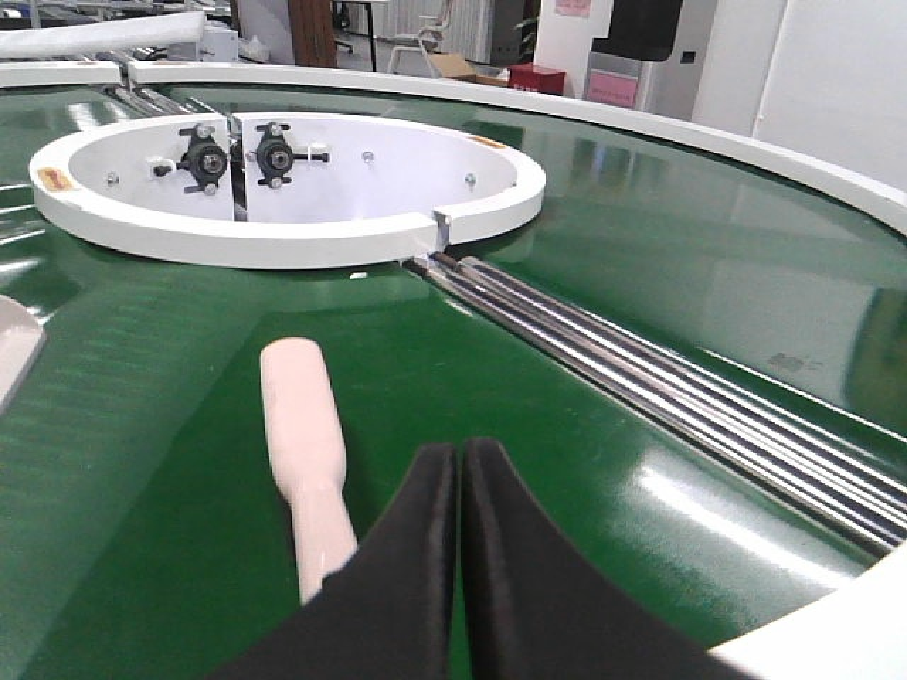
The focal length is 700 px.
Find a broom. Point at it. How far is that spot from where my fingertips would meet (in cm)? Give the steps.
Where the fingertips would meet: at (455, 490), depth ≈ 12.0 cm
Broom: at (306, 434), depth ≈ 36.0 cm
Ahead = object depth - fingertip depth = 36.0 - 12.0 = 24.0 cm
Right of the fingertips ≈ -7.6 cm
Down from the fingertips ≈ 3.1 cm
Straight-line distance = √(ahead² + right² + down²) = √(24.0² + (-7.6)² + 3.1²) = 25.4 cm
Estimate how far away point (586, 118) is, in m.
1.537
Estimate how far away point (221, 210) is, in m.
1.118
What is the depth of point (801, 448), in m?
0.487
